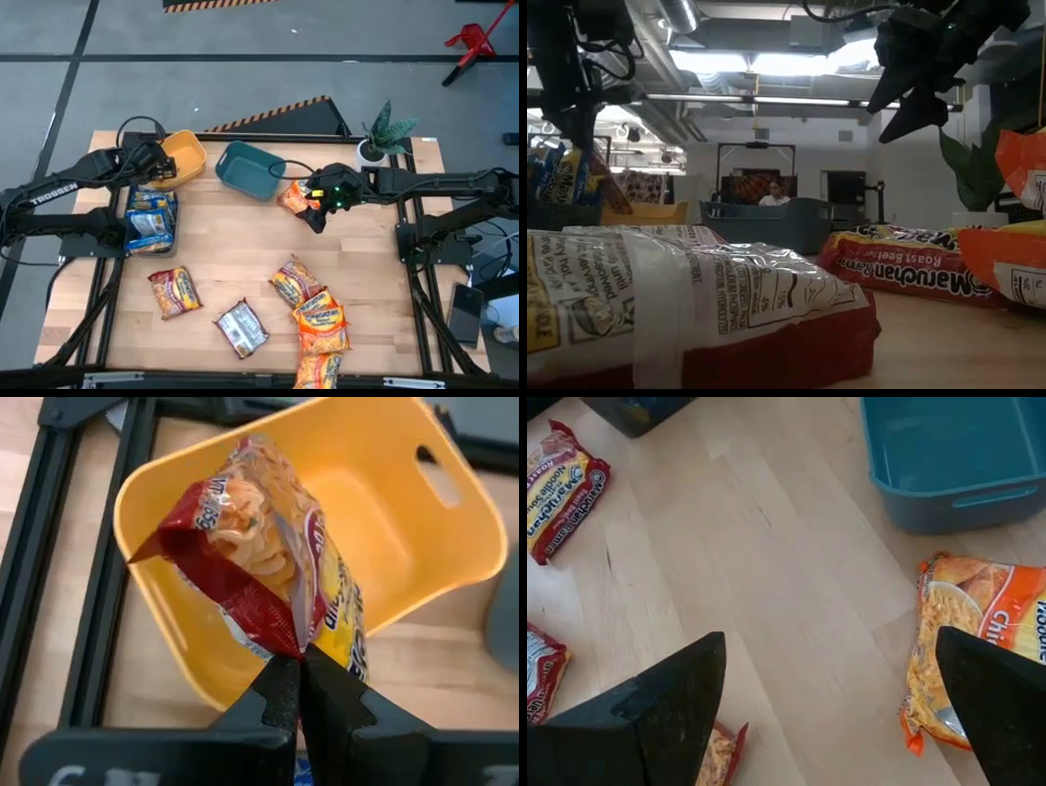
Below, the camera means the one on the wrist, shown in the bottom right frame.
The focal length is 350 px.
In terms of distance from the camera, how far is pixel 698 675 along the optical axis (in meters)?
0.083

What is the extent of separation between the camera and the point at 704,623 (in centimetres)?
31.2

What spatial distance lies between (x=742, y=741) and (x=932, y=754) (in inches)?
5.34

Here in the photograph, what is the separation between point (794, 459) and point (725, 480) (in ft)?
0.241

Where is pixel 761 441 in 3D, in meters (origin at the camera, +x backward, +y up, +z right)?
(-0.360, 0.155, -0.026)

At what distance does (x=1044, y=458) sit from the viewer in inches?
10.35

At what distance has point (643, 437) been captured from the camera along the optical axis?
412mm

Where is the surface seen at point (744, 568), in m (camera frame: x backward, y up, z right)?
(-0.318, 0.021, -0.037)

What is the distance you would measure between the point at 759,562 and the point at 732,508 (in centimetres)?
6.7

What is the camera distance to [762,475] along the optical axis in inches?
13.60

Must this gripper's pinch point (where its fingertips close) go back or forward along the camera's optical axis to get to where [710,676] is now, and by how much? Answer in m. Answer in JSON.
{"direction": "back", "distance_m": 0.018}

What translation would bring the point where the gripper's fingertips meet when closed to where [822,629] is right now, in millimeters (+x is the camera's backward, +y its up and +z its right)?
(-171, -12, 16)

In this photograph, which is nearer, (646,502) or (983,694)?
(983,694)

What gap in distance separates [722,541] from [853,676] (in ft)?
0.568

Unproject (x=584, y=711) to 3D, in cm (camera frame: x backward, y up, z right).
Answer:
(-6.2, -2.1, -3.5)

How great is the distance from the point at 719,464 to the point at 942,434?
21.5 cm

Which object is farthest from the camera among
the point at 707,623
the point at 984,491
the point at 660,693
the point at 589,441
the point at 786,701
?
the point at 589,441

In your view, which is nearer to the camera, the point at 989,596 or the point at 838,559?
the point at 989,596

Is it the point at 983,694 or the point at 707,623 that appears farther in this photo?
the point at 707,623

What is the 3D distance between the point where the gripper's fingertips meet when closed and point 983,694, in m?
0.044

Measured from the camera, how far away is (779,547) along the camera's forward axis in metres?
0.314

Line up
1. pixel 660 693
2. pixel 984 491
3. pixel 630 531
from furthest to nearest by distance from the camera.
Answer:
1. pixel 630 531
2. pixel 984 491
3. pixel 660 693

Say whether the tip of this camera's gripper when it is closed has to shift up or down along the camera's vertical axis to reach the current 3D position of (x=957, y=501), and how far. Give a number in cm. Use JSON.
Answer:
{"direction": "up", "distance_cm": 7.3}

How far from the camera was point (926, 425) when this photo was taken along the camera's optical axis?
12.10 inches

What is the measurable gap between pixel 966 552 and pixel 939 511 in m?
0.060

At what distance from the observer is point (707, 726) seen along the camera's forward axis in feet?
0.297

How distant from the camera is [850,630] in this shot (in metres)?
0.272
